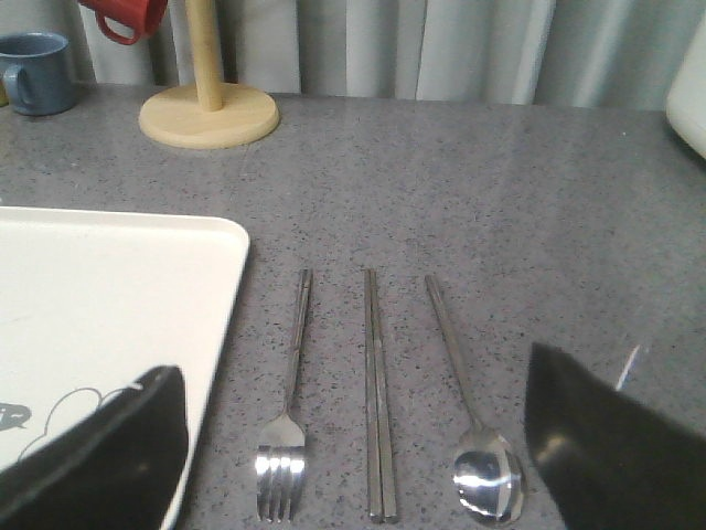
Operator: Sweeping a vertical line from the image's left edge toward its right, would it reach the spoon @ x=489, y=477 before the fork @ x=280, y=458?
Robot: No.
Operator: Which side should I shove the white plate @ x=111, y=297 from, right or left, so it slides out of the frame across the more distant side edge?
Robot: Left.
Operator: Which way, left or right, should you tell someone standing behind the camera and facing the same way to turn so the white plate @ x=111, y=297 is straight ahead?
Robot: Left.
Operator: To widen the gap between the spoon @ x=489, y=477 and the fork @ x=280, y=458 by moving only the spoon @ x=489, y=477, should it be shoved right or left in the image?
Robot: Right.
